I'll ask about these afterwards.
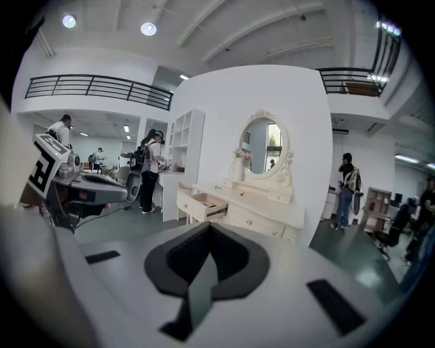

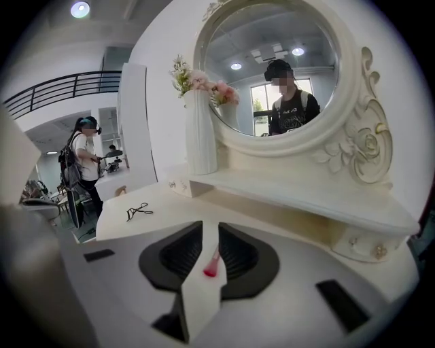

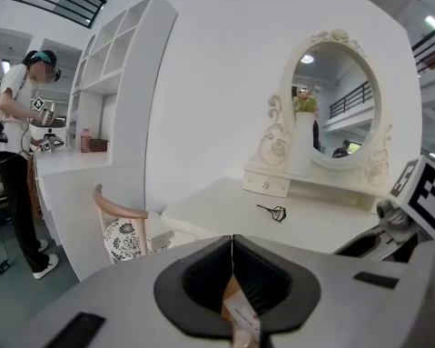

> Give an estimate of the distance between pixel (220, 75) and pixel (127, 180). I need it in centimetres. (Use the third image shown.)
In the real scene, pixel (220, 75) and pixel (127, 180) are separated by 80 cm, point to point.
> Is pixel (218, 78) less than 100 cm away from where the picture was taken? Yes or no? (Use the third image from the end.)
No.
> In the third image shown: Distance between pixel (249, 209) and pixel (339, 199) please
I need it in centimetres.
The distance separating pixel (249, 209) and pixel (339, 199) is roughly 48 cm.
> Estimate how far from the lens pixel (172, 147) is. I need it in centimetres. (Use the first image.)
The range from the camera to pixel (172, 147) is 206 cm.
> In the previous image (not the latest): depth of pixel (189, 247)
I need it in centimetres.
The image puts pixel (189, 247) at a depth of 8 cm.
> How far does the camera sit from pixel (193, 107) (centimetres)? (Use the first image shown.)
From the lens, pixel (193, 107) is about 200 cm away.
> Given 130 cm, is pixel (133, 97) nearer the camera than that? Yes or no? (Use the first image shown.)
No.
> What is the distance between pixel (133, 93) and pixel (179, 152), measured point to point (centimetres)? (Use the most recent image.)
Taking depth into account, pixel (133, 93) and pixel (179, 152) are 44 cm apart.
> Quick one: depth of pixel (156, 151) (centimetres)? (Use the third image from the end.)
Pixel (156, 151) lies at roughly 147 cm from the camera.
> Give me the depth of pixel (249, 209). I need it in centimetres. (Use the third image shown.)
Measured from the camera, pixel (249, 209) is 36 cm away.
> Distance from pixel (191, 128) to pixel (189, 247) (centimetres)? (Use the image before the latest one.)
Going straight from pixel (189, 247) to pixel (191, 128) covers 27 cm.
